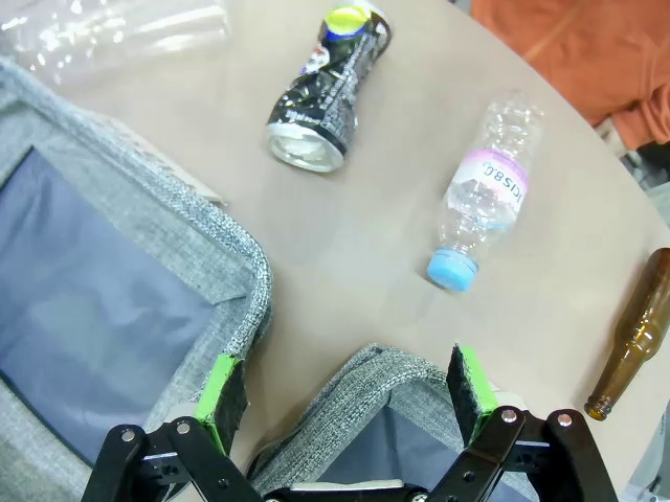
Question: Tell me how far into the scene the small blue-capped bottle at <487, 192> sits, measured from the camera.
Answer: 23.9 centimeters

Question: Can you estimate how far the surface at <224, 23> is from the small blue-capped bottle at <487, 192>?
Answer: 26.1 centimeters

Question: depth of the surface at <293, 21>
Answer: 28.9 centimeters

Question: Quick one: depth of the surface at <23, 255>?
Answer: 22.3 centimeters

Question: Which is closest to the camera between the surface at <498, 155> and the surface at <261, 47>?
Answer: The surface at <498, 155>

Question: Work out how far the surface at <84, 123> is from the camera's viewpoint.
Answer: 17.3 centimeters

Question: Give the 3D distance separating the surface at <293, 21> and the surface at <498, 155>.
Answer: 21.0 centimeters

